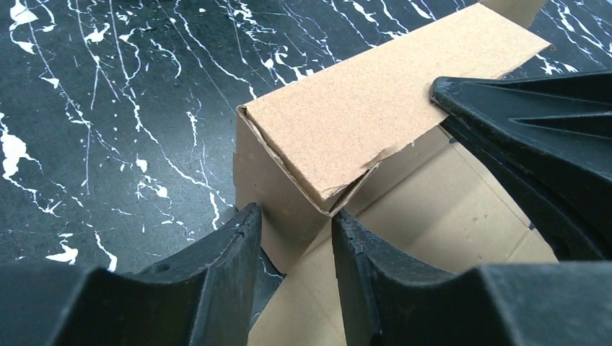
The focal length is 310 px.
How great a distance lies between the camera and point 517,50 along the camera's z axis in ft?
0.55

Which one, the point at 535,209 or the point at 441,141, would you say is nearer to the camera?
the point at 535,209

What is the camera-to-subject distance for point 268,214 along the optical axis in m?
0.14

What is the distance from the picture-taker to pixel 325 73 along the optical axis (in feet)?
0.44

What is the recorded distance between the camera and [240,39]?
0.828 feet

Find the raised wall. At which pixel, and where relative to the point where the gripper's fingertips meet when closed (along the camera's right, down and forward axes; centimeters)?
(361, 108), offset (2.7, -4.5, -2.2)

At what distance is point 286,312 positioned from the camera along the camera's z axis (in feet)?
0.57

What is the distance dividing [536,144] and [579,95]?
0.133ft

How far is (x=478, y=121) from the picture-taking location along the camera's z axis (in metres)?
0.12

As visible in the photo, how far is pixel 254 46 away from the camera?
0.25 metres

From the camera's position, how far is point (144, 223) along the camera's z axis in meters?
0.18

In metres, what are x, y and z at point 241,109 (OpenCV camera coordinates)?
(-0.023, -0.025, 0.121)

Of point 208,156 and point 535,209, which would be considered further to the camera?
point 208,156

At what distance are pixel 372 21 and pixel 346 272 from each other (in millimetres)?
280

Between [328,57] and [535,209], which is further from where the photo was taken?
[328,57]

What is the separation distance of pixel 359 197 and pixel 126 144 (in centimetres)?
15.5

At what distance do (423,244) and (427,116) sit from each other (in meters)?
0.11

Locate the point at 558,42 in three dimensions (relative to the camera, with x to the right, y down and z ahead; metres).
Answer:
(0.314, -0.163, 0.375)
